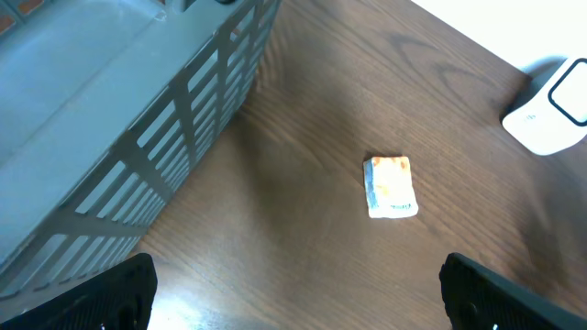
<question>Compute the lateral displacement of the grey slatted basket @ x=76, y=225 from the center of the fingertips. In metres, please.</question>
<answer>0.099 m to the left</answer>
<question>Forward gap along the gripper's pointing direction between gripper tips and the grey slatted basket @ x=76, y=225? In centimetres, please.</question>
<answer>about 3.7 cm</answer>
